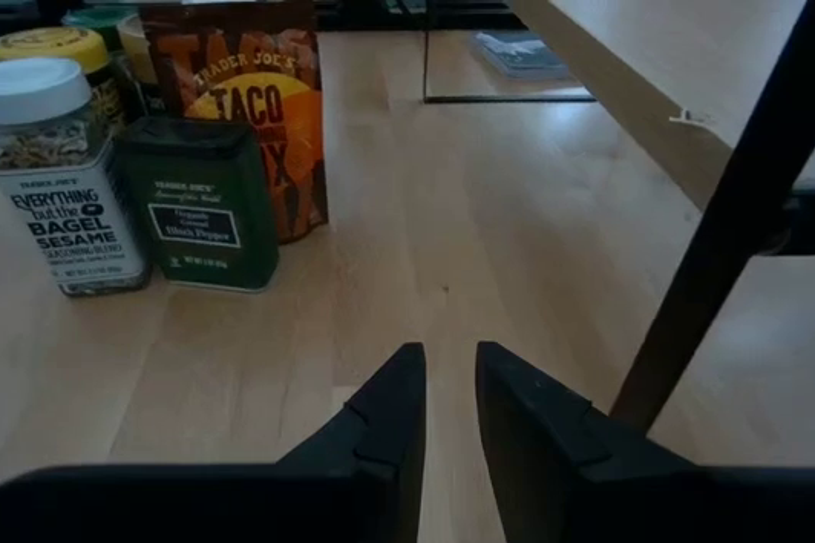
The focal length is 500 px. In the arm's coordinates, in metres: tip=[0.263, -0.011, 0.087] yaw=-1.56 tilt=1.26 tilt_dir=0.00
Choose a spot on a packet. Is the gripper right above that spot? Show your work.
Packet: pixel (235, 51)
Spot straight below the gripper: below the picture
Offset right in the picture: about -0.094 m
Offset up in the picture: about 0.183 m
Picture right, in the arm's axes = (cos(yaw), sin(yaw)) = (cos(-1.56), sin(-1.56)) = (0.011, -1.000)
Picture up, in the arm's axes = (-sin(yaw), cos(yaw)) = (1.000, 0.011)
Move = offset right * picture right + offset up * picture up = -0.094 * (0.011, -1.000) + 0.183 * (1.000, 0.011) = (0.182, 0.096) m
New position = tip + move = (0.263, -0.011) + (0.182, 0.096) = (0.445, 0.085) m
Distance to move = sqrt(0.182^2 + 0.096^2) = 0.206 m
Lined up (within 0.02 m)? 0.206 >= 0.02, so no
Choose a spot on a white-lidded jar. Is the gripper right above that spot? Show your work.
White-lidded jar: pixel (48, 152)
Spot straight below the gripper: below the picture
Offset right in the picture: about -0.161 m
Offset up in the picture: about 0.121 m
Picture right, in the arm's axes = (cos(yaw), sin(yaw)) = (cos(-1.56), sin(-1.56)) = (0.011, -1.000)
Picture up, in the arm's axes = (-sin(yaw), cos(yaw)) = (1.000, 0.011)
Move = offset right * picture right + offset up * picture up = -0.161 * (0.011, -1.000) + 0.121 * (1.000, 0.011) = (0.119, 0.162) m
New position = tip + move = (0.263, -0.011) + (0.119, 0.162) = (0.382, 0.151) m
Distance to move = sqrt(0.119^2 + 0.162^2) = 0.201 m
Lined up (within 0.02 m)? 0.201 >= 0.02, so no
